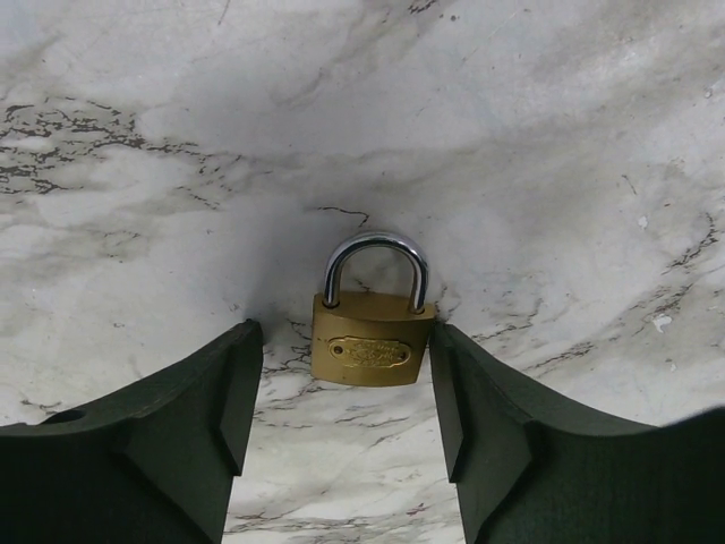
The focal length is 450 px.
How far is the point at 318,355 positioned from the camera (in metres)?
0.14

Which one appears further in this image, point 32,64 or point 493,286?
point 493,286

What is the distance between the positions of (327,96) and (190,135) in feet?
0.12

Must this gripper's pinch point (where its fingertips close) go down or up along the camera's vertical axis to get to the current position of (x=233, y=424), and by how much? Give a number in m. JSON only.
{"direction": "down", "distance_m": 0.019}

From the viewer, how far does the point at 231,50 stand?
99 mm

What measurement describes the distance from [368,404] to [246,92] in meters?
0.12

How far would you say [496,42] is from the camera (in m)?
0.10

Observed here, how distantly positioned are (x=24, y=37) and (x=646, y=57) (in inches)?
5.46

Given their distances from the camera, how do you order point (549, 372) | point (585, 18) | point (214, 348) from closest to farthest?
point (585, 18), point (214, 348), point (549, 372)

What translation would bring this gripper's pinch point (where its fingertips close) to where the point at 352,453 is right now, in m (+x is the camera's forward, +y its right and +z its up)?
(0.049, 0.001, -0.060)

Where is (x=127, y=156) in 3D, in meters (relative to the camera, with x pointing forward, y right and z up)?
(0.113, -0.062, 0.031)

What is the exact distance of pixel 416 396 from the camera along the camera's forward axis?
17.3 centimetres

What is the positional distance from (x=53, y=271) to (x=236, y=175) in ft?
0.23

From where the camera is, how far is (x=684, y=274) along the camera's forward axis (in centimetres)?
13.8

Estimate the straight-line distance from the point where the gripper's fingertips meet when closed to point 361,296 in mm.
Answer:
17

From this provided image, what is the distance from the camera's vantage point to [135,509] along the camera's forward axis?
0.07 m

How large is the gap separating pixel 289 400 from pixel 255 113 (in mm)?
111

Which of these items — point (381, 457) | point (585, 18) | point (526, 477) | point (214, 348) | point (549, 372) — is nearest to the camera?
point (526, 477)

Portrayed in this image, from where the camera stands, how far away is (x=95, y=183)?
11.8 cm

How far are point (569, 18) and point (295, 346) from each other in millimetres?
122

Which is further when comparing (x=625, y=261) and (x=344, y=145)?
(x=625, y=261)

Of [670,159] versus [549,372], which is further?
[549,372]

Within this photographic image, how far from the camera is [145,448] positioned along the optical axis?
6.9 cm

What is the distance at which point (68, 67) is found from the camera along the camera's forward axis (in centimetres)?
10.0

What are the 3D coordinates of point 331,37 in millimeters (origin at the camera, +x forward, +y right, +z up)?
(97, -8, 53)

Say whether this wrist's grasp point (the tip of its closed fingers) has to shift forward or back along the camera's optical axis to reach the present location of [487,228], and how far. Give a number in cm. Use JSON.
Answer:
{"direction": "back", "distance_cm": 2.2}

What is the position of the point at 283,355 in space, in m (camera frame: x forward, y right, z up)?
(0.159, -0.029, -0.028)
